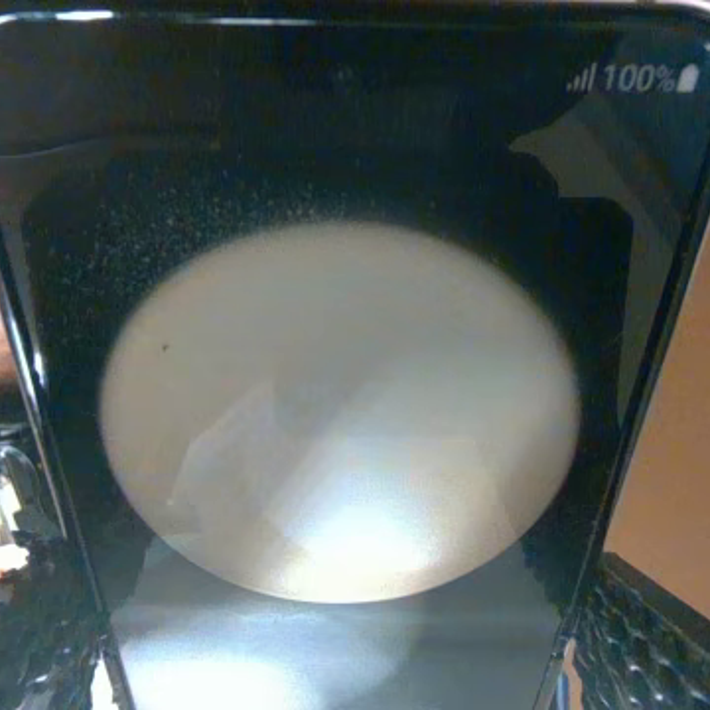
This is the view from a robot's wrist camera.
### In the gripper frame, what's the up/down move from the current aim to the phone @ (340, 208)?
2.2 inches up

